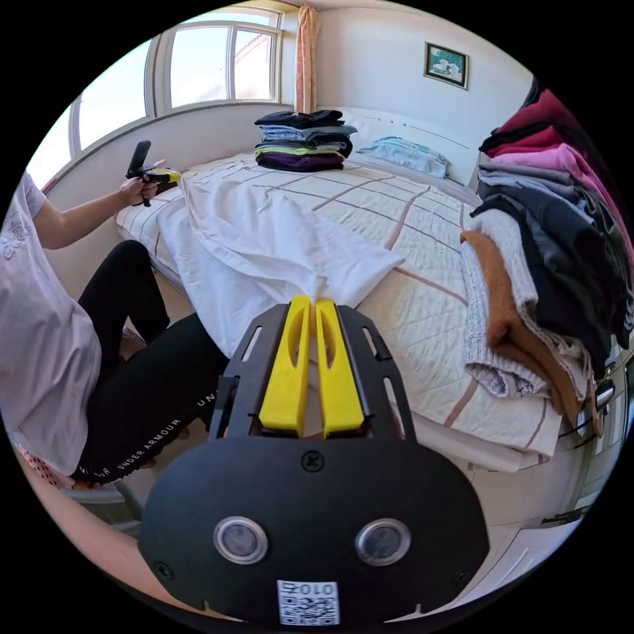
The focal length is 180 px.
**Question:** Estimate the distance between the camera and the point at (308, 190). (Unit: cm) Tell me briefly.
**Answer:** 42 centimeters from the camera.

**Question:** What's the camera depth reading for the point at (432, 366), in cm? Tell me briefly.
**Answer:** 18 centimeters or so.

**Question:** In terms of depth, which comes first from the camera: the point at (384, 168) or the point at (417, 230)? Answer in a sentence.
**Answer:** It's the point at (417, 230).

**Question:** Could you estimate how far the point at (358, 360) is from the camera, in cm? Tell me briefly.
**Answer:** Around 8 centimeters.

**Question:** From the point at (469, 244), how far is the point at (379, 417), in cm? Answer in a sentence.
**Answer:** They're about 39 centimeters apart.

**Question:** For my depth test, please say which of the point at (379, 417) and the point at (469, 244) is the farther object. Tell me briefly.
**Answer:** Farther: the point at (469, 244)

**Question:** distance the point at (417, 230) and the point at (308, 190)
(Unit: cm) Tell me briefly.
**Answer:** 30 centimeters or so.

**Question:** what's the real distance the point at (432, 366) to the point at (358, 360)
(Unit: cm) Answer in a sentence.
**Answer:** I'd say 15 centimeters.

